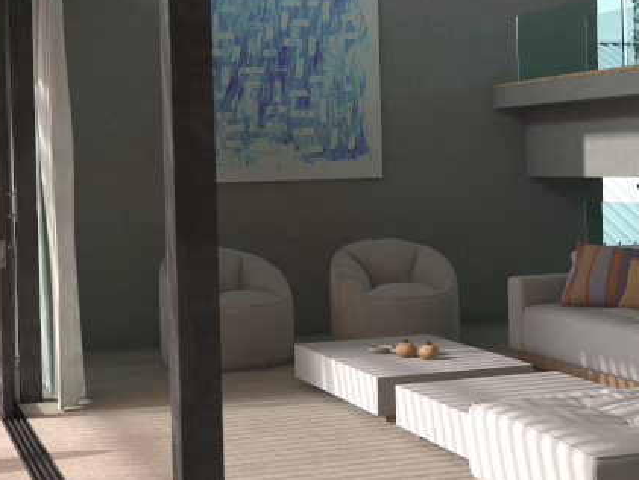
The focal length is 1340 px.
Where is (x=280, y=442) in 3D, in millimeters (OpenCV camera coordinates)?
(-192, 991, 6651)

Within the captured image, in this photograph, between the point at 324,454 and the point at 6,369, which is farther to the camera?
the point at 6,369

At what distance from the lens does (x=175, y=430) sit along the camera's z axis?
385 cm

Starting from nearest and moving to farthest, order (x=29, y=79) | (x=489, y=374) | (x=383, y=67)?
(x=489, y=374), (x=29, y=79), (x=383, y=67)

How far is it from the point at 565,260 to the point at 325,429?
491cm

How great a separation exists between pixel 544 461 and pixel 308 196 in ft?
19.7

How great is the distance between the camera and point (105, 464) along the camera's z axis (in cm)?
630

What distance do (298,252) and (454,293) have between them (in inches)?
63.4

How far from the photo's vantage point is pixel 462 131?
36.0 ft

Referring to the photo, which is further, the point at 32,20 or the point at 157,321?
the point at 157,321

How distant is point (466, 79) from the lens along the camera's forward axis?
10979mm

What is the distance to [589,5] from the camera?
9.90m

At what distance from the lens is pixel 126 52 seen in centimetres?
1009

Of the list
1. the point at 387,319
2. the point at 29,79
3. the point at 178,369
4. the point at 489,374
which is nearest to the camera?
the point at 178,369

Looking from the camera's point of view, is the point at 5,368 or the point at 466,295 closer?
the point at 5,368

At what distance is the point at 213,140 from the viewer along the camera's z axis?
3.77 meters

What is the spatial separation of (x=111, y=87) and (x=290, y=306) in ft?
7.38

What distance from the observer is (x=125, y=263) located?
10.2 m

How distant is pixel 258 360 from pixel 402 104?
284 centimetres

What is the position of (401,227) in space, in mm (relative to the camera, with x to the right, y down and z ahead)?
(664, -108, 10854)

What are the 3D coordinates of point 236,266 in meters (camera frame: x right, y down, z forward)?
(-0.59, 0.19, 9.59)

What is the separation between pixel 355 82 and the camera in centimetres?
1064

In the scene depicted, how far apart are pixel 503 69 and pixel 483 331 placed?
2.21 metres
